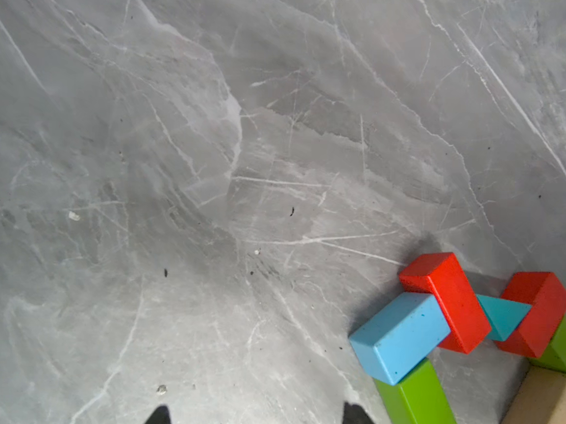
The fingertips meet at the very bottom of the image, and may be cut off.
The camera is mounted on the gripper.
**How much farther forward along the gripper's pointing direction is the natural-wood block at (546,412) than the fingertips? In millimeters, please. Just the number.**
101

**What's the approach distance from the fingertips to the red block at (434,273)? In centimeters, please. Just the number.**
12.3

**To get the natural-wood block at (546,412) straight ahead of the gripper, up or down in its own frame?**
down

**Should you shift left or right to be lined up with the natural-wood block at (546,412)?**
right

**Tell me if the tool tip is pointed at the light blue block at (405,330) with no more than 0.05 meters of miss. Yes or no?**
No

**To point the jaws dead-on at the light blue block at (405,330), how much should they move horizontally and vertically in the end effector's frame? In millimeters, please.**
87 right / 57 down

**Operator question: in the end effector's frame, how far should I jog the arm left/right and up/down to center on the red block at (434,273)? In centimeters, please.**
11.1 right / 3.3 down

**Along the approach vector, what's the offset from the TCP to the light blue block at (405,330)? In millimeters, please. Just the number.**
98

